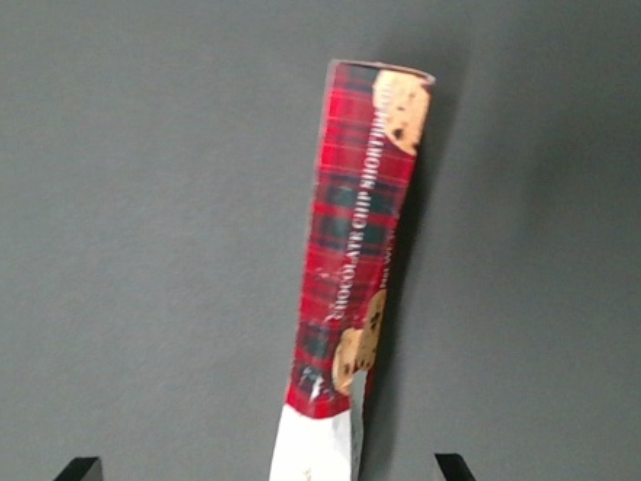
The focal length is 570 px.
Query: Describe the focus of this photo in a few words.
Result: Slightly soft and blurry
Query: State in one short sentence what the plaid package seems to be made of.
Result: It seems to be made of thin printed cardboard.
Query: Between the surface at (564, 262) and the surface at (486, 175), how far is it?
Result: 6.4 cm
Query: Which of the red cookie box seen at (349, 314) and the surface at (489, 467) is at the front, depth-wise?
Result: the red cookie box seen at (349, 314)
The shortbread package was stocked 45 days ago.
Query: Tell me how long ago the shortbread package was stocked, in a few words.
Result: 45 days ago
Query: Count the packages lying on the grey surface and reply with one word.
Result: One
